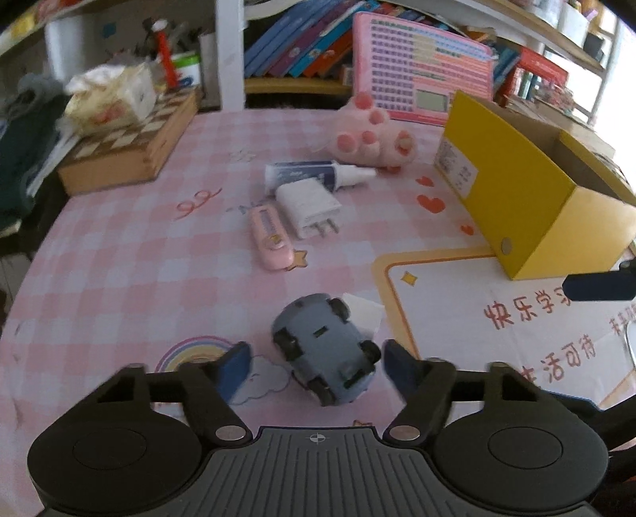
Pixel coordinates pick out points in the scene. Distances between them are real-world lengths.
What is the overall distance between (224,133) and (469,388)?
439mm

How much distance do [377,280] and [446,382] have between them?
0.507 feet

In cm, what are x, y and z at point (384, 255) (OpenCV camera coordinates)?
(5.6, -1.7, 25.4)

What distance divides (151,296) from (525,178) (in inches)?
13.19

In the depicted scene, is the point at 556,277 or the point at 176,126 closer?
the point at 556,277

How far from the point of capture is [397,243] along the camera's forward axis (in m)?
0.264

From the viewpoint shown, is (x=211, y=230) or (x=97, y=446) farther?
(x=211, y=230)

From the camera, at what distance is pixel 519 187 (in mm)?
223

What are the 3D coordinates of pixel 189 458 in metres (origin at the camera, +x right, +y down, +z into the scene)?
(-0.027, 0.038, 0.049)

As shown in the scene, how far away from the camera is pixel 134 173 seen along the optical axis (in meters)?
0.289

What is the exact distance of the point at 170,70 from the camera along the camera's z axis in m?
0.389

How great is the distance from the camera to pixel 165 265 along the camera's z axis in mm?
226

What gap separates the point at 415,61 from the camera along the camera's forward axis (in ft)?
1.418

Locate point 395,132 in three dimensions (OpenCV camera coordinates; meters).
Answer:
(0.086, -0.163, 0.304)

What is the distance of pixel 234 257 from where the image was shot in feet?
0.781

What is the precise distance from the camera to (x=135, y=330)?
0.611 ft

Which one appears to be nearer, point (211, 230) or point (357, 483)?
point (357, 483)

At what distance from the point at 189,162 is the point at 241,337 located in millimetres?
260

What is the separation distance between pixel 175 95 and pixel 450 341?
1.746 feet

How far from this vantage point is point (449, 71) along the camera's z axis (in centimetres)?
44.7

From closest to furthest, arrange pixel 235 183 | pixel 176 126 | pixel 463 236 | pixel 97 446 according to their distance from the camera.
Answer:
pixel 97 446
pixel 463 236
pixel 235 183
pixel 176 126

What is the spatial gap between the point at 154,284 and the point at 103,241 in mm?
94

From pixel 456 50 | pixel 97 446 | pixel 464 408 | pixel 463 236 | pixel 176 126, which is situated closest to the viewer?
pixel 97 446
